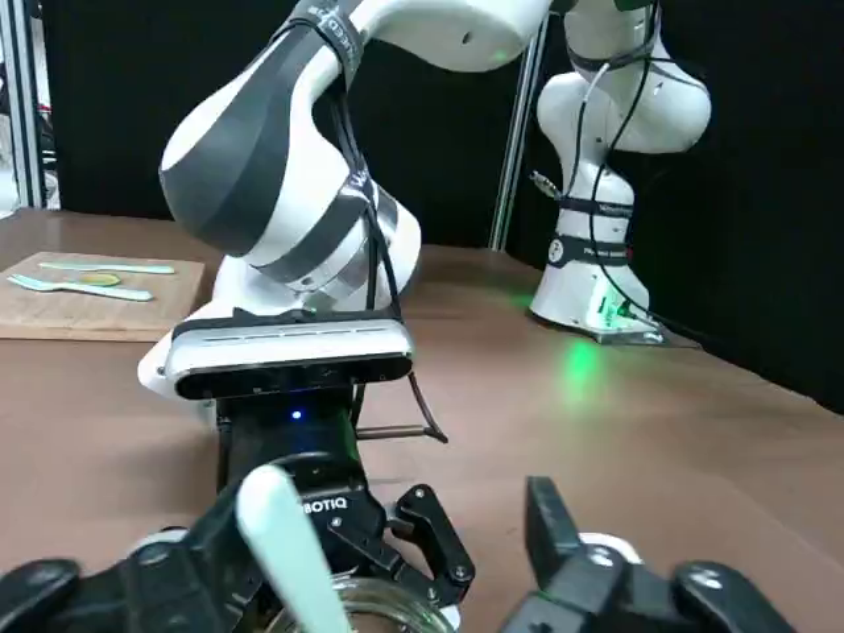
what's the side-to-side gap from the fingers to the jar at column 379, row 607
For the jar at column 379, row 607: 1 centimeter left.

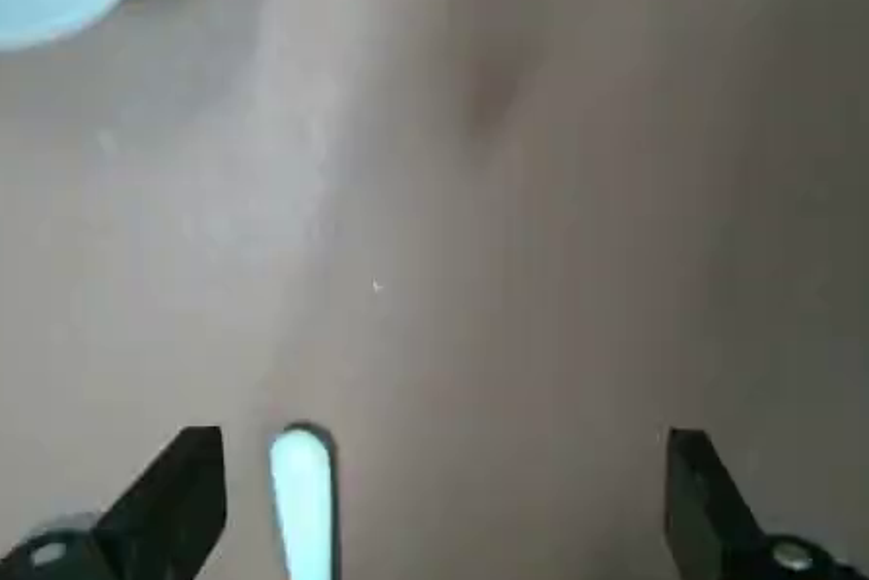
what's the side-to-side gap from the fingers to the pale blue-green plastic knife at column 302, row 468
For the pale blue-green plastic knife at column 302, row 468: 6 centimeters left.

